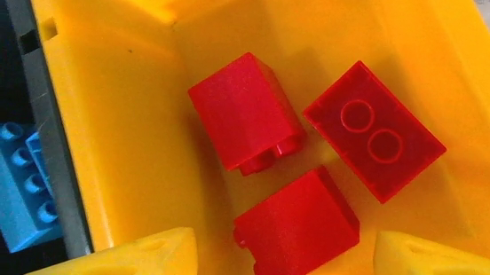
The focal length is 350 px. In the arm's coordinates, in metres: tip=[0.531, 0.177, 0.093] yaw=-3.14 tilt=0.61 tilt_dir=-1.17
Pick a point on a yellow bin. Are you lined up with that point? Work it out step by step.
Yellow bin: at (116, 57)
Where the gripper would land, going straight down: (313, 221)
Gap right in the image ≈ -0.068 m
Gap up in the image ≈ 0.060 m
Image right, in the arm's axes = (cos(yaw), sin(yaw)) = (cos(-3.14), sin(-3.14)) = (-1.000, -0.002)
Image up, in the arm's axes = (-sin(yaw), cos(yaw)) = (0.002, -1.000)
Move = gap right · image right + gap up · image up = -0.068 · (-1.000, -0.002) + 0.060 · (0.002, -1.000) = (0.068, -0.060) m
Goal = tip + move = (0.531, 0.177) + (0.068, -0.060) = (0.599, 0.117) m
Length of the move = √(0.068² + (-0.060)²) = 0.091 m
Lined up (within 0.02 m)? 0.091 ≥ 0.02, so no
